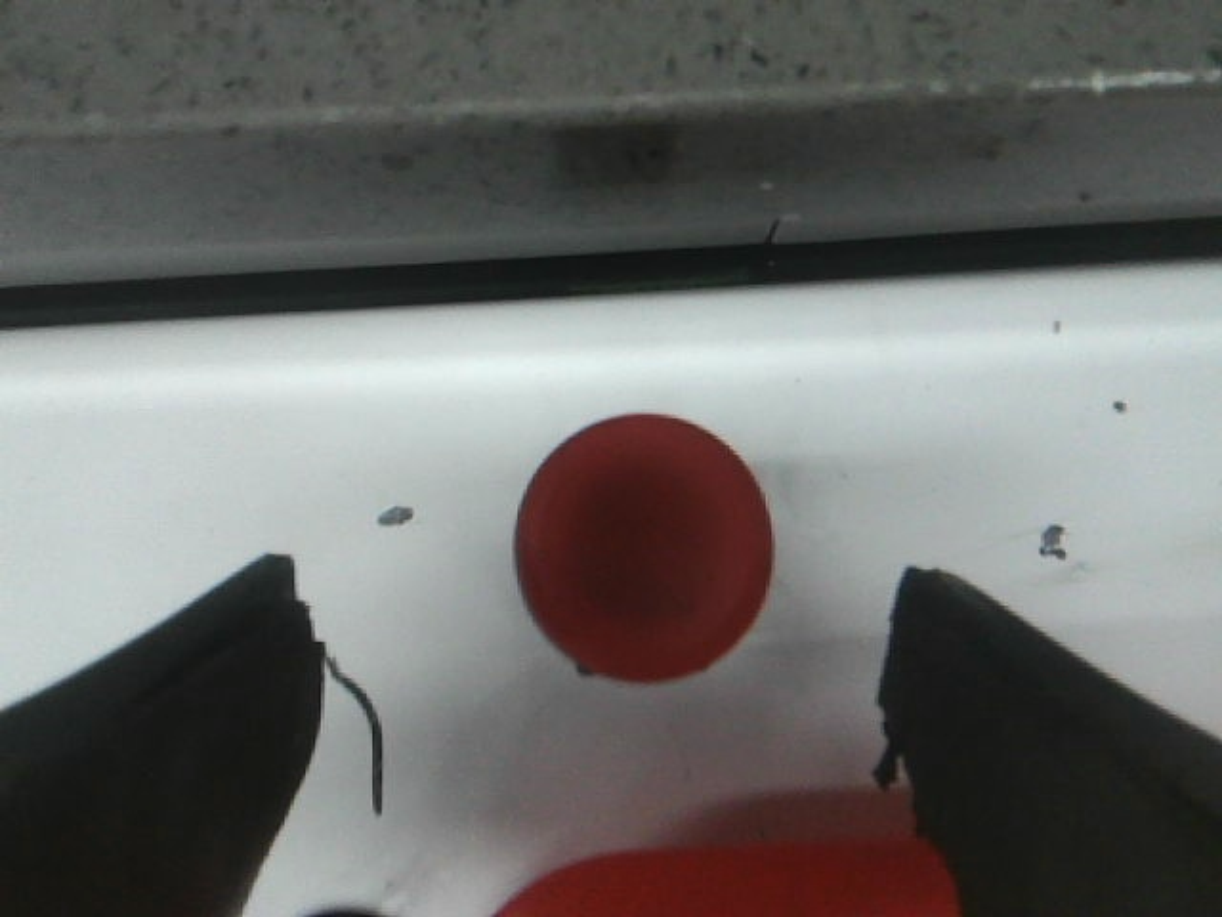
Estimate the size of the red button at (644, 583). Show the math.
Actual size ≈ 4.0 cm
Opposite edges: (644, 415), (644, 681)
Size in the image = 681 - 415 = 266 px
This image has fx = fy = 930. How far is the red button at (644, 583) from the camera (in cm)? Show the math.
Depth = focal length × actual size / size in the image = 930 × 4.0 / 266 = 14.0 cm
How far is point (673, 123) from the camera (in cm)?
13.7
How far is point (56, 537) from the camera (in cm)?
21.4
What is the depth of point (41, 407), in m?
0.221
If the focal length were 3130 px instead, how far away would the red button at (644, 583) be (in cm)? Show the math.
Depth = focal length × actual size / size in the image = 3130 × 4.0 / 266 = 47.1 cm
